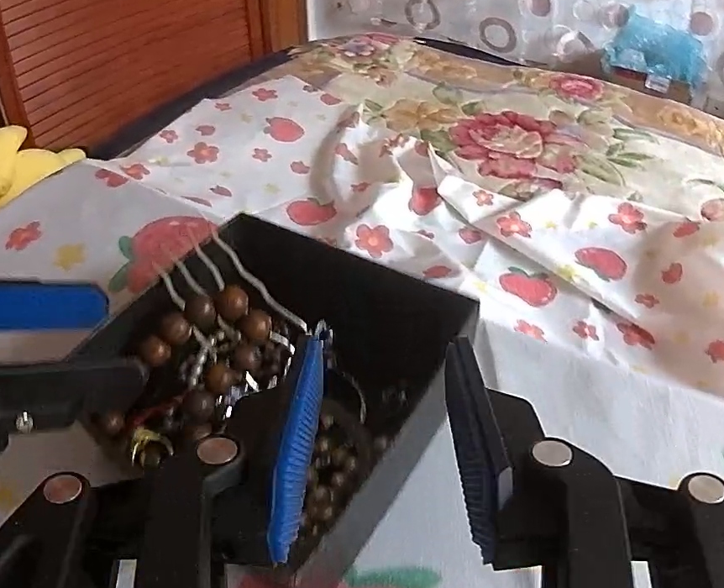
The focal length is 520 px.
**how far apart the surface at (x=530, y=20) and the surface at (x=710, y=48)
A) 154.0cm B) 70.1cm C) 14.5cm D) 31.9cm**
B

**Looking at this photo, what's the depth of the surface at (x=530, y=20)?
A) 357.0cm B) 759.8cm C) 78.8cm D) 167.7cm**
D

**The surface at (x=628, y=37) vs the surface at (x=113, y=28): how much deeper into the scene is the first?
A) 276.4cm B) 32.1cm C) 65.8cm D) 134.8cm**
C

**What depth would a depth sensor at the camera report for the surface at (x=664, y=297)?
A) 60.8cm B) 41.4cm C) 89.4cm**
A

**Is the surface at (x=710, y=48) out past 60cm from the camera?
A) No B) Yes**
B

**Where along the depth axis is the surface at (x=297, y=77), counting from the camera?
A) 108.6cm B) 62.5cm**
A

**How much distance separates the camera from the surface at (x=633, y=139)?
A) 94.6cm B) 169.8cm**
A

